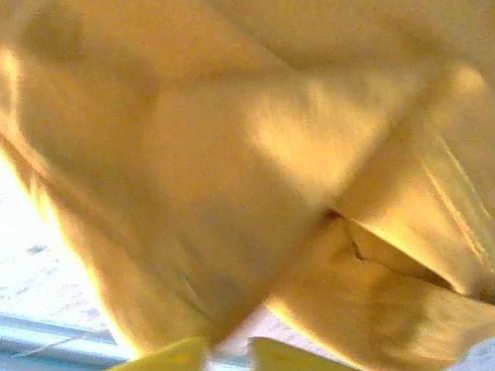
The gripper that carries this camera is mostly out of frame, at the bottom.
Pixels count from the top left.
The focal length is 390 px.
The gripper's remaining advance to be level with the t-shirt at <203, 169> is 0.045 metres.
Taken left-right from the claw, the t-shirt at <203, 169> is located 0.008 metres to the left.
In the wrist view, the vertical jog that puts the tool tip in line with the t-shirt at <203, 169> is 0.031 metres up.
